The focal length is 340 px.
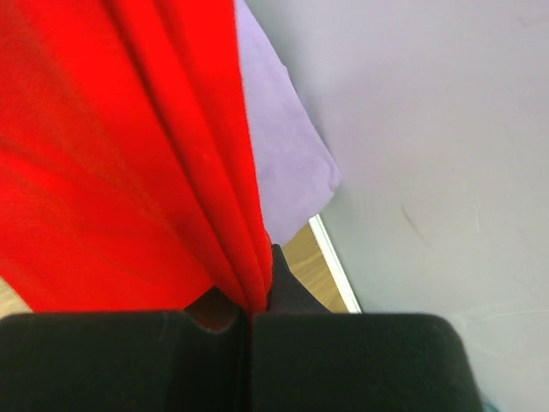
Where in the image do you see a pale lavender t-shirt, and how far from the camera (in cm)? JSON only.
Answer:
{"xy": [287, 154], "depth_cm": 32.2}

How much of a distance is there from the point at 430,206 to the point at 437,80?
0.097 metres

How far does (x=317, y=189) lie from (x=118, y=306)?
20.1 cm

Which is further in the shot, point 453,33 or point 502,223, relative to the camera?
point 502,223

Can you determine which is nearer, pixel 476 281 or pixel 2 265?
pixel 2 265

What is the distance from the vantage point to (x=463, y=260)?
0.263 m

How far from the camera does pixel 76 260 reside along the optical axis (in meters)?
0.201

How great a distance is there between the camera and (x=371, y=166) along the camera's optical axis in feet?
0.975

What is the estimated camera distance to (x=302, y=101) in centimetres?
33.4

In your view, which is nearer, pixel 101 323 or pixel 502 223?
pixel 101 323

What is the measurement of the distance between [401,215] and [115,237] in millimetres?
227

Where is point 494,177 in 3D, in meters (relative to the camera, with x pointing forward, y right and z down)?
(0.214, 0.140, -0.020)

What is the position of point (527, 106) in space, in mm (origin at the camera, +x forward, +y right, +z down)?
(181, 137, -55)

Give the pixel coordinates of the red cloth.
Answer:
[120,172]

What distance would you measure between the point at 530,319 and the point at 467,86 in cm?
17.3

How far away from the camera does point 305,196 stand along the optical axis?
326 millimetres

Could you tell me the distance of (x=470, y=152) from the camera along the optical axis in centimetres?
21.9

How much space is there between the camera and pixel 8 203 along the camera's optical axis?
188mm

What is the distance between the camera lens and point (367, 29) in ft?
0.783
